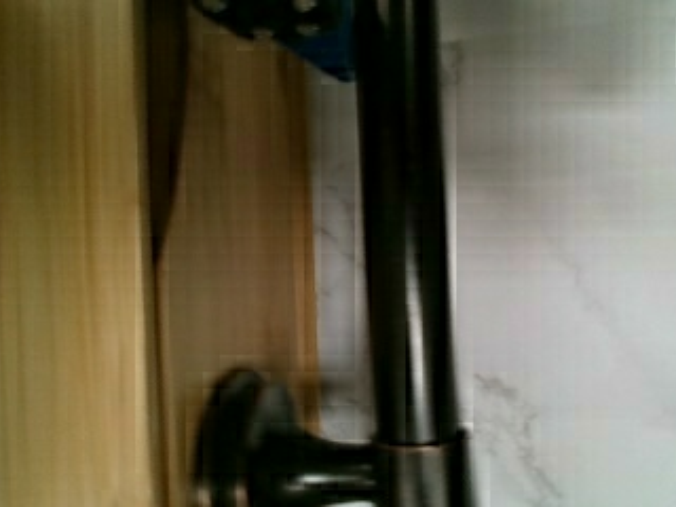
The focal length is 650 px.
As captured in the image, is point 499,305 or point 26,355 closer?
point 26,355

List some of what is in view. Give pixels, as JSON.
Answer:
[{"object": "handle", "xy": [408, 254]}]

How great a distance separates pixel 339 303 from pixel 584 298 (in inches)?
3.51

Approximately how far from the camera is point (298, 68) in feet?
0.786

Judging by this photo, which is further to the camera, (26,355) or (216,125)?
(216,125)

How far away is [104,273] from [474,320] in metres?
0.147

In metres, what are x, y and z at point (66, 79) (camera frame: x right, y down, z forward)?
(-0.050, -0.032, 0.126)

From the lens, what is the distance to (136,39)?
0.125 meters

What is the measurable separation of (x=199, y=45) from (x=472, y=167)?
11.7 centimetres

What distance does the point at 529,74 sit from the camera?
233 millimetres

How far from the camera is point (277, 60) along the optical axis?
0.217 metres

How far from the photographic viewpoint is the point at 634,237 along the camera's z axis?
22.4cm

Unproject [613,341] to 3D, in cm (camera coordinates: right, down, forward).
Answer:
(9.8, 3.1, 22.6)

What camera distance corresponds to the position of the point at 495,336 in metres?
0.235

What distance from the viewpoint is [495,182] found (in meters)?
0.236

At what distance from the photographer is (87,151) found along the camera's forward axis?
4.93 inches

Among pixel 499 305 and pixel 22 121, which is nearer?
pixel 22 121
